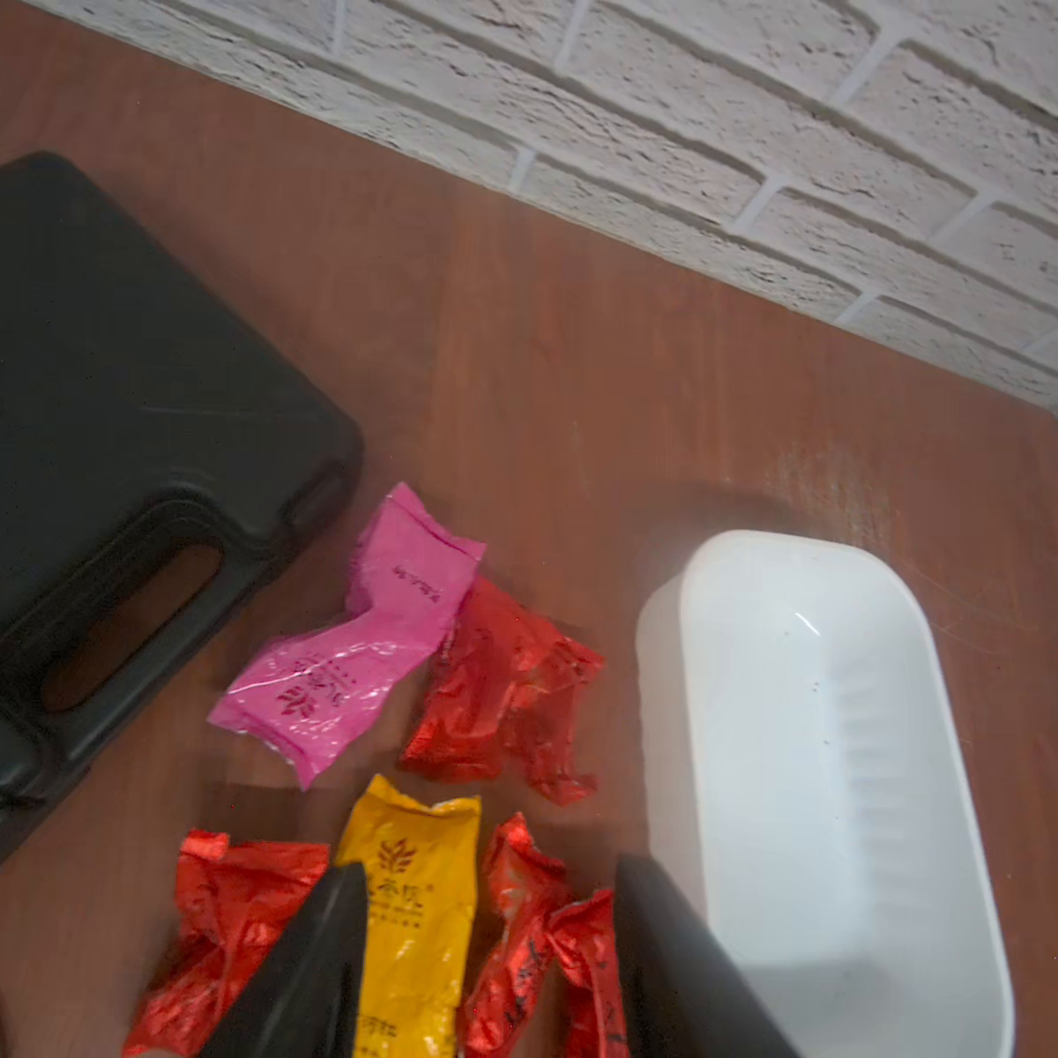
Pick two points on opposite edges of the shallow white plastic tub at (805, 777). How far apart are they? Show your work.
Physical size ≈ 17.0 cm
Edge pixels: (651, 842), (964, 773)
Size in pixels = √((964 − 651)² + (842 − 773)²) = 321 px
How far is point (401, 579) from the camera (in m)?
0.27
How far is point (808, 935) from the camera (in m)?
0.32
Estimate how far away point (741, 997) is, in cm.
6.4
